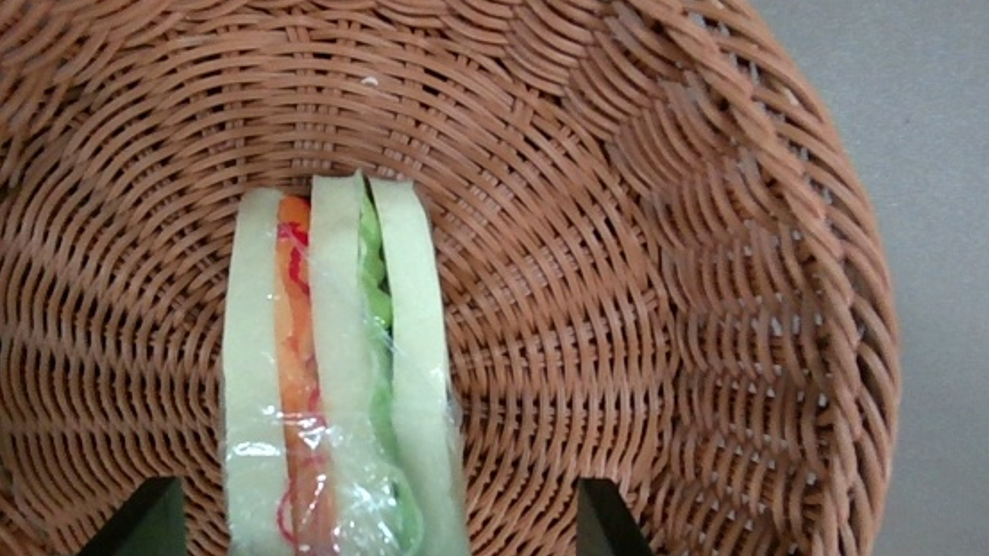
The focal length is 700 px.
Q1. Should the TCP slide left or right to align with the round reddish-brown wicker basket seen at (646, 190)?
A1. Right

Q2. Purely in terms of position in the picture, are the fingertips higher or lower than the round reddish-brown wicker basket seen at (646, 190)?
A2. Lower

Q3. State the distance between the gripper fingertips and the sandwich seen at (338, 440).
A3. ~2.7 cm

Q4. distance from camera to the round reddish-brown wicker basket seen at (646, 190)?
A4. ~18.4 cm

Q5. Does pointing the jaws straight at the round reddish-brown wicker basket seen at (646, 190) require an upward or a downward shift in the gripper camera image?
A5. Up

